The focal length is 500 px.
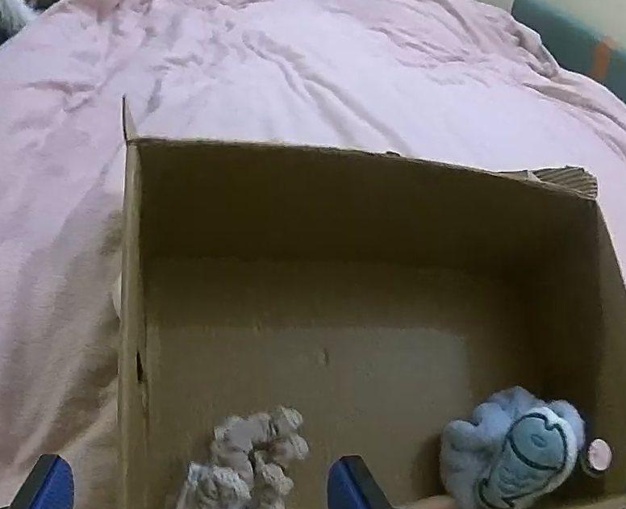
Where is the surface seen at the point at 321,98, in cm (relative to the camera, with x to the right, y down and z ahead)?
(2.0, -23.0, 71.6)

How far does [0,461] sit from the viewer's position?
222 millimetres

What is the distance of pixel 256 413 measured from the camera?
0.873 feet

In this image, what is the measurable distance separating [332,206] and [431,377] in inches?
5.00

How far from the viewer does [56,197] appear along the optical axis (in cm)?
38.6

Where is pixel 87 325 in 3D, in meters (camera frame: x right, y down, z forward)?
(-0.146, 0.044, 0.296)

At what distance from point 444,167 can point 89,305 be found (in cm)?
24.0

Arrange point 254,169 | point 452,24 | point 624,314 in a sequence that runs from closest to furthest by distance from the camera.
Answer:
point 254,169, point 624,314, point 452,24

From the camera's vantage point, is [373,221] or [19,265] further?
[19,265]

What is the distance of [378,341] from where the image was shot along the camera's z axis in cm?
31.1

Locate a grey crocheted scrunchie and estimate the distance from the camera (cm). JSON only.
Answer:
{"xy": [245, 483], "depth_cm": 21.8}

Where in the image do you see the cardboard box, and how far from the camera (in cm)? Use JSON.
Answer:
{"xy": [368, 203], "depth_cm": 27.5}

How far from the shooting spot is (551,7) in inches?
51.93

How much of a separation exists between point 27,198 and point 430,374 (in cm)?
34.6

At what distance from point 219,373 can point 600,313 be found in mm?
244

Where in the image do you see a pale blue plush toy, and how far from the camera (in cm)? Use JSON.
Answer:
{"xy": [510, 452], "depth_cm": 24.4}

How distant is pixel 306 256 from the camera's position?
31.9 centimetres

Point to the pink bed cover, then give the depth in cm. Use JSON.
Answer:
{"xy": [14, 234], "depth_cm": 33.7}

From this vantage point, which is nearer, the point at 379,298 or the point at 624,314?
the point at 624,314

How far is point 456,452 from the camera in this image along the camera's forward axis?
0.874 ft

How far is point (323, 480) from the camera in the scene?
0.254 m
